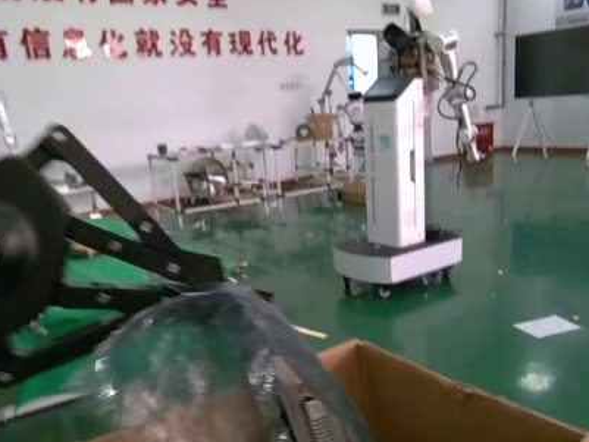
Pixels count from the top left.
Quick one: the spot at pixel (453, 107) or the spot at pixel (238, 134), which is farther out from the camera? Use a full sentence.
Between the spot at pixel (453, 107) and the spot at pixel (238, 134), the one that lies farther from the camera is the spot at pixel (238, 134).
How far does the camera sit from the spot at pixel (122, 78)? Use a full sentence.
The spot at pixel (122, 78) has a depth from the camera of 5.95 meters.
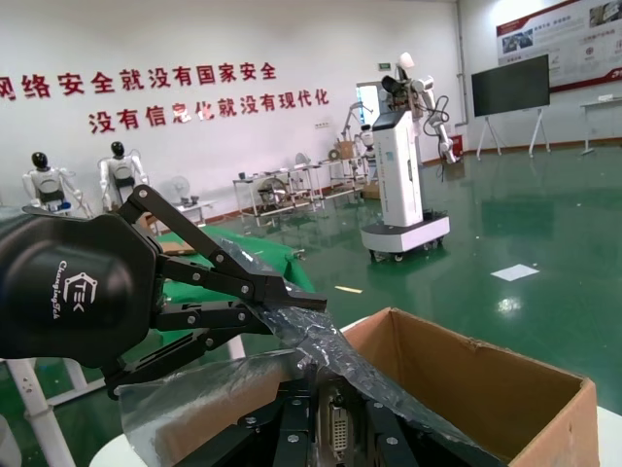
Quick one: the box seen at (476, 384) or the spot at pixel (448, 82), which is farther out from the camera? Use a full sentence.
Between the box seen at (476, 384) and the spot at pixel (448, 82), the one that lies farther from the camera is the spot at pixel (448, 82).
How far does the camera sit from the spot at pixel (390, 62)? Use a full sentence.
The spot at pixel (390, 62) has a depth from the camera of 6.94 meters.
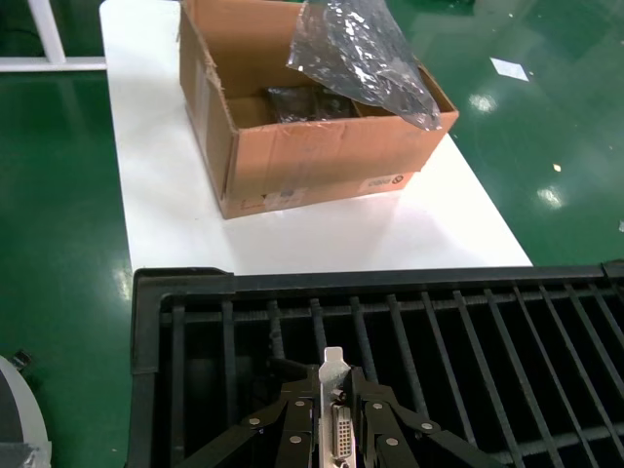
Quick one: the spot at pixel (326, 270) or the spot at pixel (24, 159), which is farther out from the camera? Use a full sentence.
Between the spot at pixel (326, 270) and the spot at pixel (24, 159), the one that lies farther from the camera is the spot at pixel (24, 159).
How far does the camera sit from the spot at pixel (218, 166)? Use a full sentence.
The spot at pixel (218, 166) has a depth from the camera of 0.47 meters.
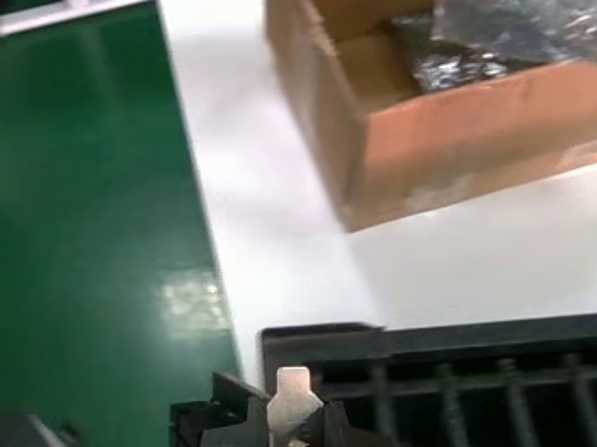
Quick one: the spot at pixel (116, 335) or the box seen at (477, 145), which is farther out from the camera? Use a full sentence.
Between the spot at pixel (116, 335) and the box seen at (477, 145), the one that lies farther from the camera is the spot at pixel (116, 335).
How far does the camera sit from the spot at pixel (12, 220)? Use a full sentence.
The spot at pixel (12, 220) has a depth from the camera of 1.41 meters.
